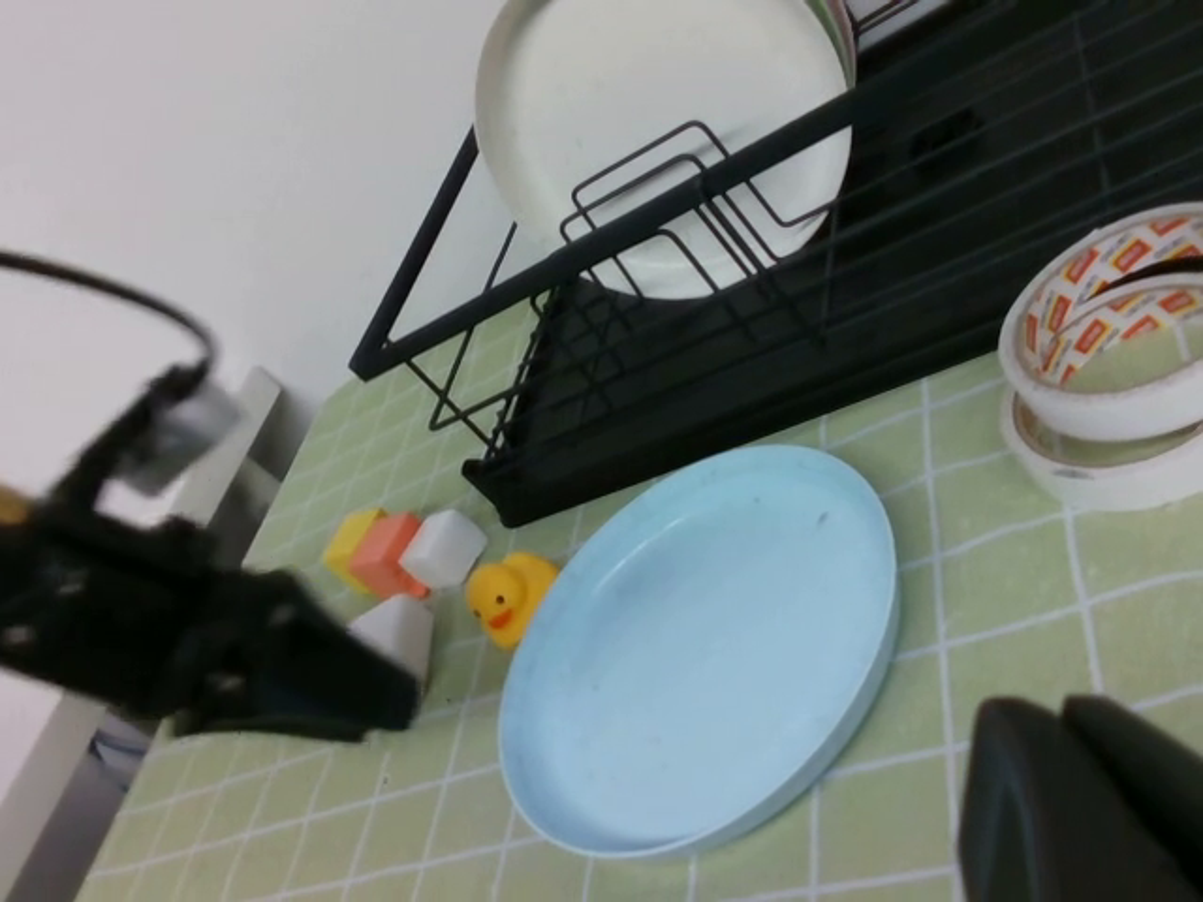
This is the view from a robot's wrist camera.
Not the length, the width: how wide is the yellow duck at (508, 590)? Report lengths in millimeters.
I'd estimate 35 millimeters.
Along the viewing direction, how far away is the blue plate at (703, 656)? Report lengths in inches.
About 18.6 inches from the camera.
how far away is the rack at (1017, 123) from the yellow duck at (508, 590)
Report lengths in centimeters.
roughly 32.6 centimeters
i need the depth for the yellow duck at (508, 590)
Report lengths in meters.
Looks like 0.535 meters.
